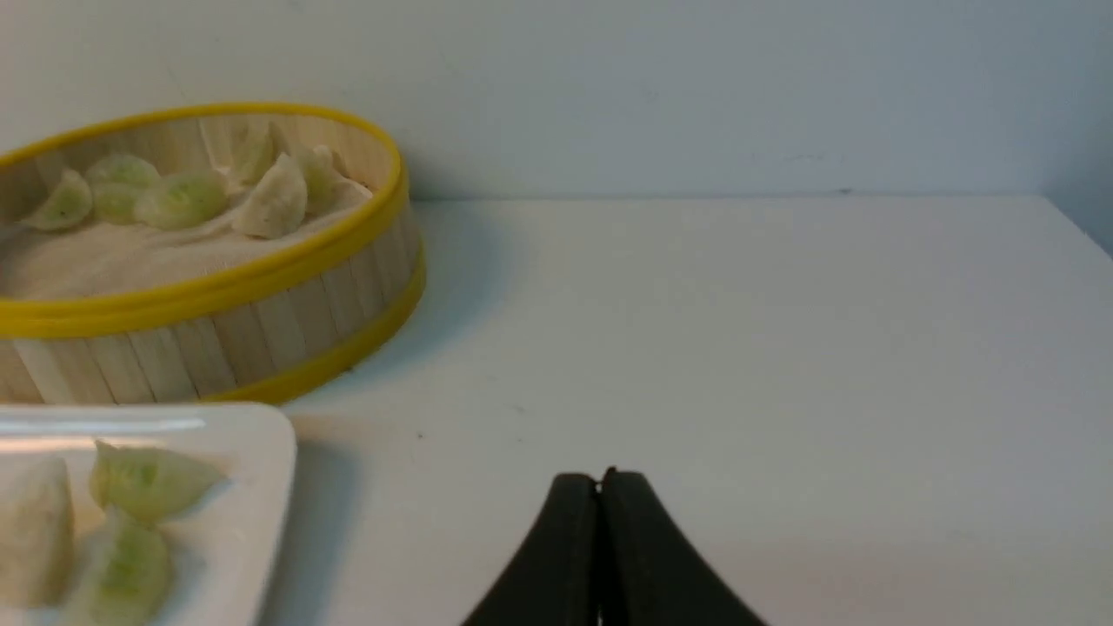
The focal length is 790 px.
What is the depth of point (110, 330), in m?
0.356
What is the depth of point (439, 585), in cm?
30.6
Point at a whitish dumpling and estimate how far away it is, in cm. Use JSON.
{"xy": [268, 218], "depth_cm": 48.7}
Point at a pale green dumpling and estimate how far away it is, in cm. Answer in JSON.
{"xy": [149, 481], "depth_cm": 33.6}
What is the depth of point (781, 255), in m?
0.514
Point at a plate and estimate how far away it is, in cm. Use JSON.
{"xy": [222, 536], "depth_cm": 32.4}
